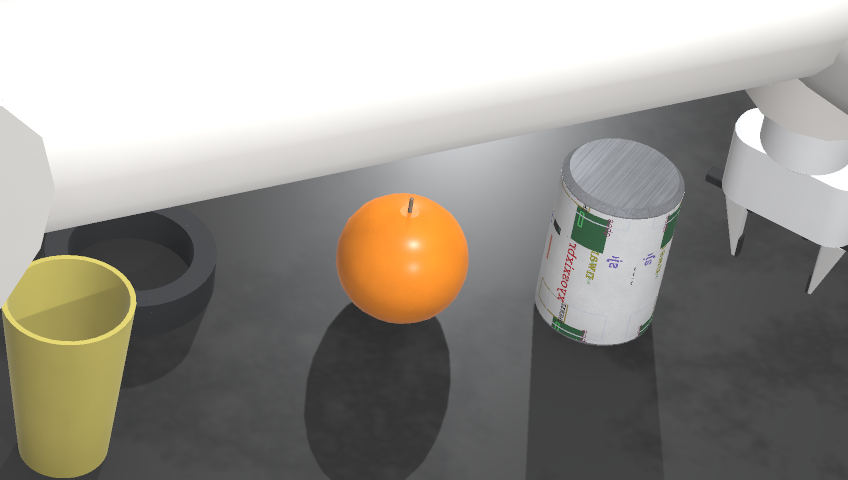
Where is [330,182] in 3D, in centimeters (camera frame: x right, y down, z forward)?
(-6.1, -3.7, 150.1)

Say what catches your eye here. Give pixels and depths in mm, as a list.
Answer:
- cup (67, 373): 1211 mm

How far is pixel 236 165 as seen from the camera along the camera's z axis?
840 millimetres

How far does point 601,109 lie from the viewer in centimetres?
98.7

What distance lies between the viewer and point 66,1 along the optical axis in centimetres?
80.3

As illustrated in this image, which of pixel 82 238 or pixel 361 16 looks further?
pixel 82 238

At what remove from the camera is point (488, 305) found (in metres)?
1.428

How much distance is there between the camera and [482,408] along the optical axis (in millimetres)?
1358

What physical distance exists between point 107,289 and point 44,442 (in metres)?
0.090

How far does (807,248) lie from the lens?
4.959 feet

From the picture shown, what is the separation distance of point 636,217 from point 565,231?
4.9 centimetres

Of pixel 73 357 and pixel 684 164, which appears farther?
pixel 684 164

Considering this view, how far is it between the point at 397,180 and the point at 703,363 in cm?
24.2

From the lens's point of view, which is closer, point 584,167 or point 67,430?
point 67,430

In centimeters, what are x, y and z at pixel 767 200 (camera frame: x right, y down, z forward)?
(18.5, -2.1, 124.5)

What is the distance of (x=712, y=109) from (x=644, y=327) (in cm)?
25.6

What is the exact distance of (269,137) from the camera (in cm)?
84.1

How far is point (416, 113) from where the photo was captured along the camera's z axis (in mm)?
893
